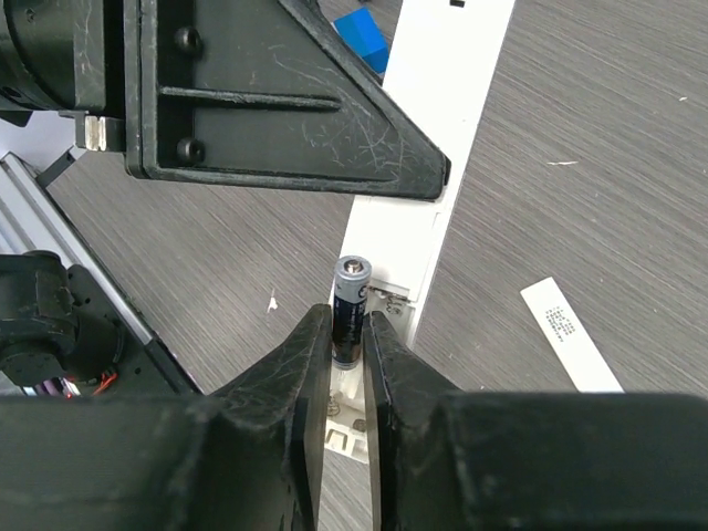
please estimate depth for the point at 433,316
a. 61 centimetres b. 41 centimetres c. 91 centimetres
b
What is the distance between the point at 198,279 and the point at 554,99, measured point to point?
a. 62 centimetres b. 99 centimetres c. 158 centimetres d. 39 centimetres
d
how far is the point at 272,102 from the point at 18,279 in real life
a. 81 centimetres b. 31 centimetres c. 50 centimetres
b
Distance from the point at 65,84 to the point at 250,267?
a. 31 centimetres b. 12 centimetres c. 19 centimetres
a
